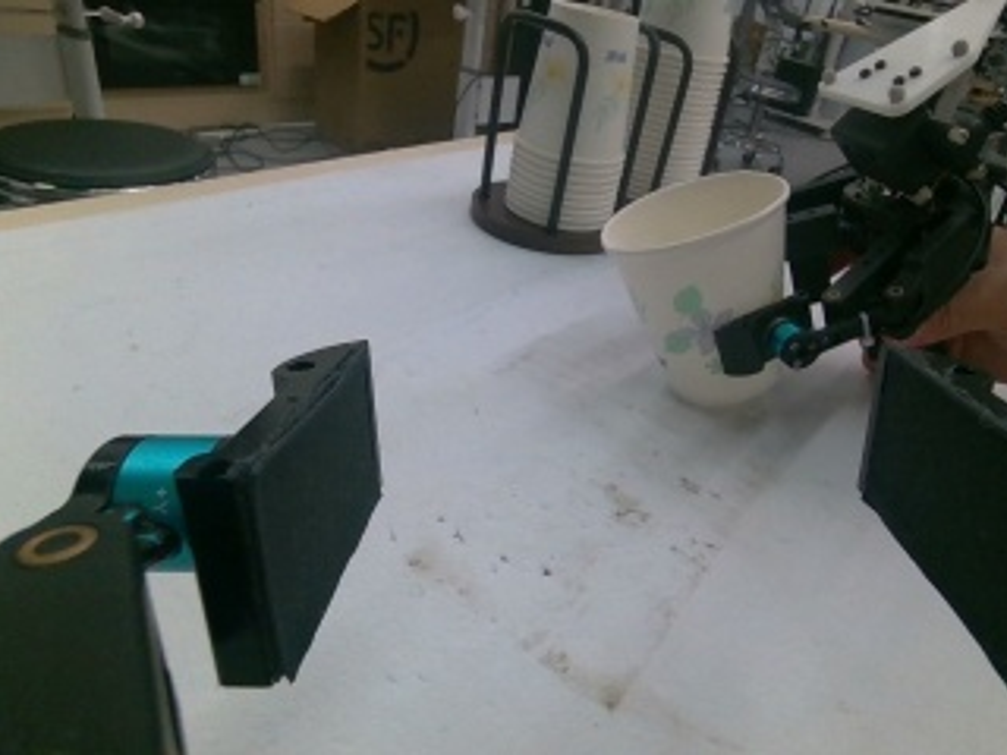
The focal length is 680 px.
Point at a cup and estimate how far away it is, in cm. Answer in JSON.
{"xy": [700, 284], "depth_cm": 26.6}
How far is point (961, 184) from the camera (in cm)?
26.8
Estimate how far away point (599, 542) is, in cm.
22.7
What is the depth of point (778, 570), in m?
0.230
